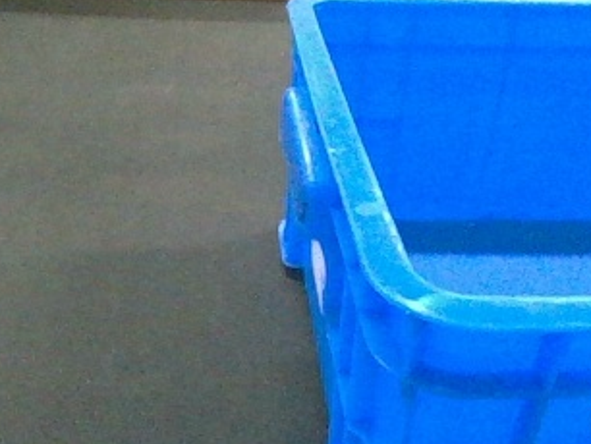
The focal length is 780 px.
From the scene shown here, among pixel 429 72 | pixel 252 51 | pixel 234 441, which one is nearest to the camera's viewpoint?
pixel 234 441

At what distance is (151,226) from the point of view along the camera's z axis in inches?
22.51

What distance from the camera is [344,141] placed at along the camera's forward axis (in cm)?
31.1

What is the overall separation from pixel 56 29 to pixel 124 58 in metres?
0.150

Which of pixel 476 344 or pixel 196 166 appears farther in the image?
pixel 196 166

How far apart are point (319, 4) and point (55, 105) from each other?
1.283 feet

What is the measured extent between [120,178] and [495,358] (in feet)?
1.515

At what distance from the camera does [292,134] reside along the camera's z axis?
39.1 centimetres

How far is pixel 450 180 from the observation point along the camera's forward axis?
557 mm

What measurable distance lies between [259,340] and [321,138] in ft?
0.576

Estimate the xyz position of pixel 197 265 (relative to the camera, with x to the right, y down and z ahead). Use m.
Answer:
(-0.066, 0.030, 0.528)

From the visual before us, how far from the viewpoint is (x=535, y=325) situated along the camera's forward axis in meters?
0.219

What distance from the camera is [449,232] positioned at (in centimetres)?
56.1

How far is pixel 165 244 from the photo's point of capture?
1.813ft

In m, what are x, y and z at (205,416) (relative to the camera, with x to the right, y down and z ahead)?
(-0.047, 0.102, 0.405)

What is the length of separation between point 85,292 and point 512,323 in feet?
1.112

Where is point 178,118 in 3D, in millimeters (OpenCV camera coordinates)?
(-114, -100, 760)

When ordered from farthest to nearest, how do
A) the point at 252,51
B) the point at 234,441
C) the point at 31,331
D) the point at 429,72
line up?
the point at 252,51 → the point at 429,72 → the point at 31,331 → the point at 234,441

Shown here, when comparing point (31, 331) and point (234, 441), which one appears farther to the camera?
point (31, 331)

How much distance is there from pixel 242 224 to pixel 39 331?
0.584 ft

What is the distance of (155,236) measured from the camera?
560 millimetres

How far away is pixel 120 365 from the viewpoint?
1.429 ft
